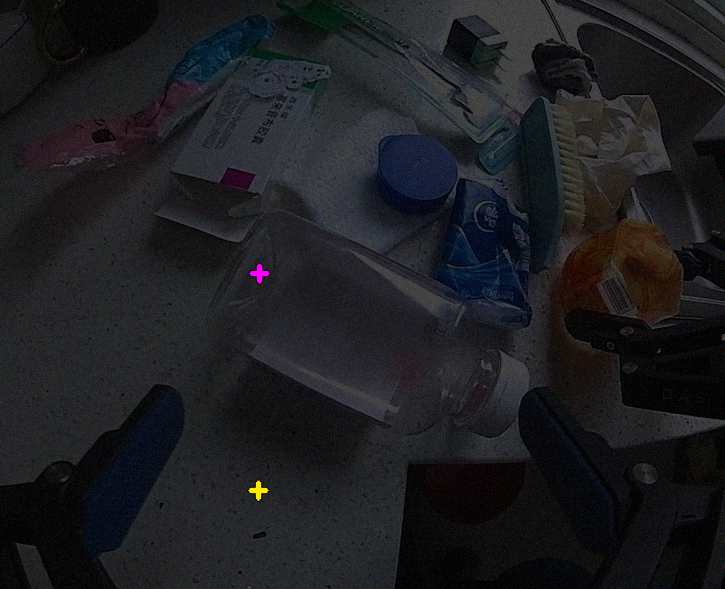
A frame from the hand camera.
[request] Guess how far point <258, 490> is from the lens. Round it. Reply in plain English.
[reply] Around 17 cm.
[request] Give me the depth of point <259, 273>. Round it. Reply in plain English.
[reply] About 17 cm.
